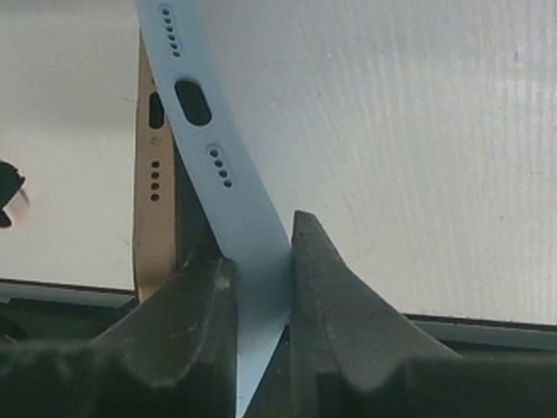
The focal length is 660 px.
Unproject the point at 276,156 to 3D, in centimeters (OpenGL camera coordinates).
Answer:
(-0.1, 1.9, -24.1)

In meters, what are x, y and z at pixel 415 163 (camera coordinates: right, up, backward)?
(0.047, 0.016, -0.225)

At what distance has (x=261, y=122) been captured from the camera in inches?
8.96

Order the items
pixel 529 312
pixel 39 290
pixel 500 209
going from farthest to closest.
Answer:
pixel 39 290
pixel 529 312
pixel 500 209

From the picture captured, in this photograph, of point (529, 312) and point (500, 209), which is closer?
point (500, 209)

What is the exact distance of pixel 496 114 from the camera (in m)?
0.199

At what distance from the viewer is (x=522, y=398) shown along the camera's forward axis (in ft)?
0.108

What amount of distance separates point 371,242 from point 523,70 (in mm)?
105

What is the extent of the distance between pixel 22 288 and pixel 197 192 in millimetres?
316

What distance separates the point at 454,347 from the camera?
0.305 m

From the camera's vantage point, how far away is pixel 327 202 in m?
0.254

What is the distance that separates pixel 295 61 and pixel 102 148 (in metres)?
0.100

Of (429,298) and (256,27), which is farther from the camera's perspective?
(429,298)

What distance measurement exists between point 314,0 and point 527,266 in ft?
0.456

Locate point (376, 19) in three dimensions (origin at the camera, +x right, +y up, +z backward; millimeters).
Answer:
(28, 53, -182)

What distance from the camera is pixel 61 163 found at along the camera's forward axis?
280 mm

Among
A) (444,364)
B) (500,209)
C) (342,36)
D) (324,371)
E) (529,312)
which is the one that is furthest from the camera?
(529,312)

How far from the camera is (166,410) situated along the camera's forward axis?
1.94 inches

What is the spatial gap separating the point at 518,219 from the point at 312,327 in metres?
0.172

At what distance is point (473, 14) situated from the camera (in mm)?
173

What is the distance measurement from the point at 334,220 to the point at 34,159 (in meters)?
0.132

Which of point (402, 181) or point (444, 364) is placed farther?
point (402, 181)

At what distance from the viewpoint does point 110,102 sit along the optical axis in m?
0.240
